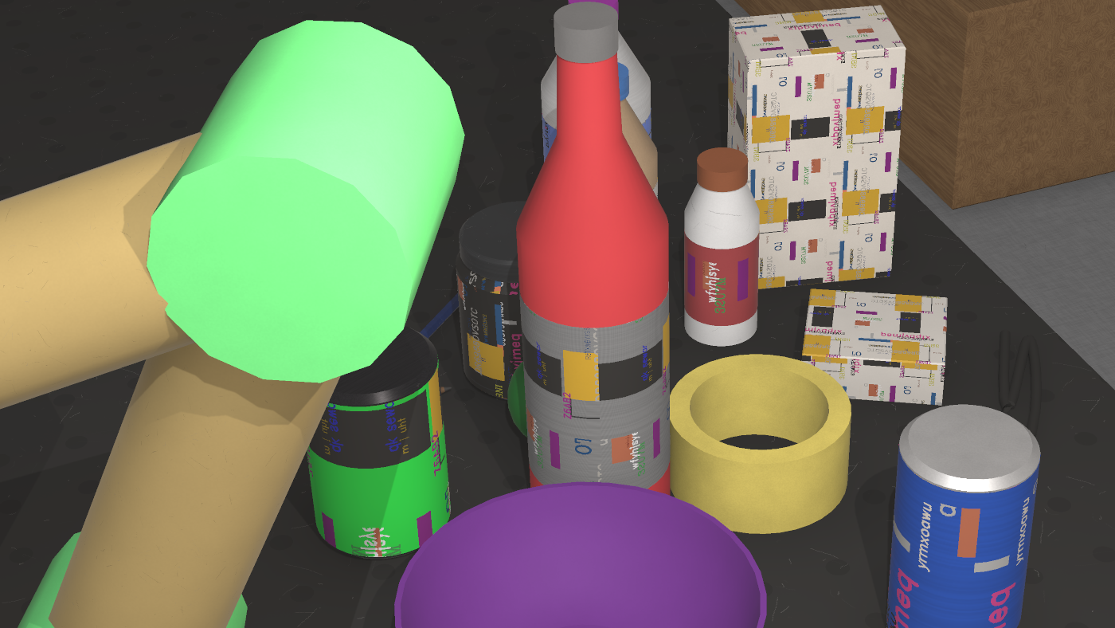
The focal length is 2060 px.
### please estimate depth for the bottle at pixel 721,251
[cm] A rough figure will do.
122 cm

### Compare the spot at 150,0 with the can at pixel 383,454: which one is closer to the camera?
the can at pixel 383,454

### What's the camera depth reading for the spot at 638,47? [cm] A rough figure will do.
160 cm

### Quick one: depth of the spot at 1001,385? [cm] A rough figure will do.
121 cm

### How far does the spot at 267,565 lie from the point of view of this shot? [cm] A rough figure will do.
111 cm

### How far is the spot at 648,522 from me, looking through this camera? [cm] A rough figure will do.
106 cm

